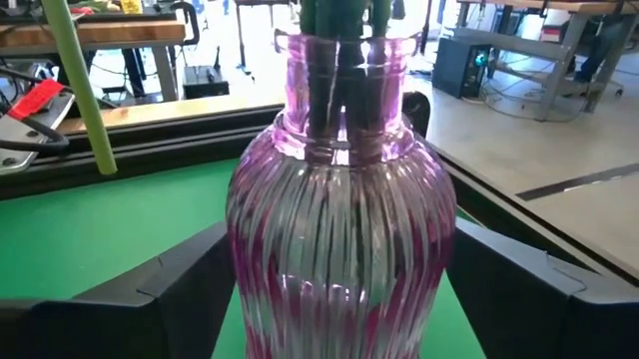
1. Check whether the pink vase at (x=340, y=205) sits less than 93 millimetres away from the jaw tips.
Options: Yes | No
Yes
